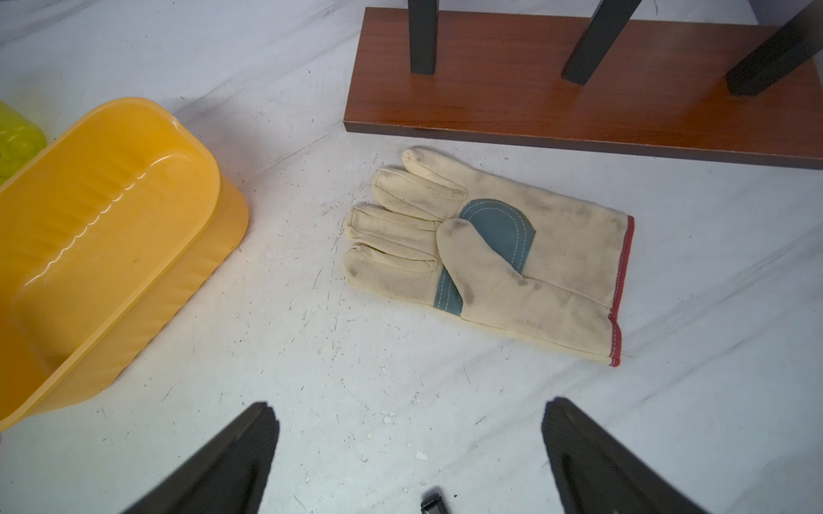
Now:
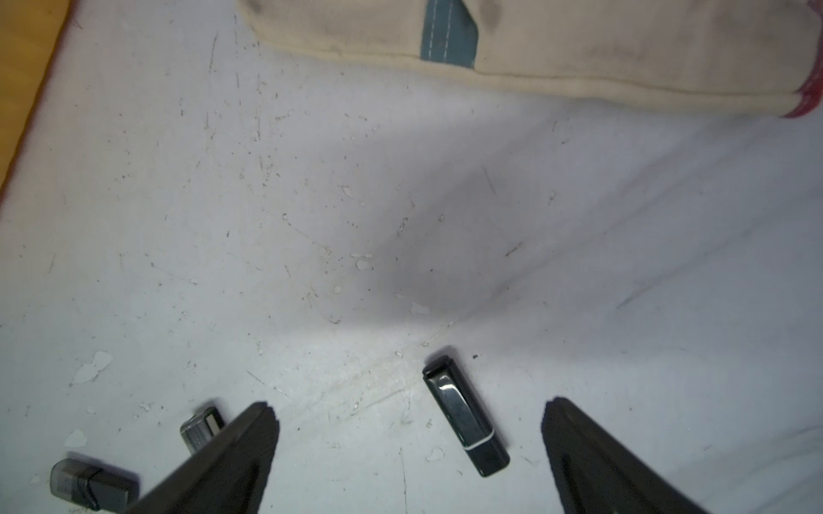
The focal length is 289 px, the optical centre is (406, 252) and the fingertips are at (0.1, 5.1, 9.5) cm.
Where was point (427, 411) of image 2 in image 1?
out of view
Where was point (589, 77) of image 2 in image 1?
[516, 331]
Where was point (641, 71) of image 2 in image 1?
[541, 333]
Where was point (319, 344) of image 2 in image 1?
[350, 477]
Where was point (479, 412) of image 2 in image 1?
out of view
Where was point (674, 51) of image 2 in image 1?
[554, 326]
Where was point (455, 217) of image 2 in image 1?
[446, 395]
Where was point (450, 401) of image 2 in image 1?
out of view
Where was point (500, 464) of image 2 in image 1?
out of view
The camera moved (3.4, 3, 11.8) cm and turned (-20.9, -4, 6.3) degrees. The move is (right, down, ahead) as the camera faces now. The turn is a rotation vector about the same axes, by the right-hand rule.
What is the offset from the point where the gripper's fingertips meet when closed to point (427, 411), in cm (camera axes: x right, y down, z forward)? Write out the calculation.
In image 1: out of view, so can't triangulate
Estimated depth ≈ 15.0 cm
Right of the camera ≈ 1.1 cm
Down from the camera ≈ 7.7 cm
From the fingertips = (right, down, depth) - fingertips = (1.1, 7.7, 15.0) - (0.1, 5.1, 9.5) = (1.0, 2.6, 5.5) cm
Between the fingers? no
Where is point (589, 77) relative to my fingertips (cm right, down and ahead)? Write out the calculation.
In image 1: (516, 331)
Lens distortion: small, but non-square pixels can throw off triangulation
Estimated depth ≈ 11.8 cm
Right of the camera ≈ 7.5 cm
Down from the camera ≈ -6.7 cm
From the fingertips = (right, down, depth) - fingertips = (7.5, -6.7, 11.8) - (0.1, 5.1, 9.5) = (7.4, -11.8, 2.3) cm
Between the fingers? no
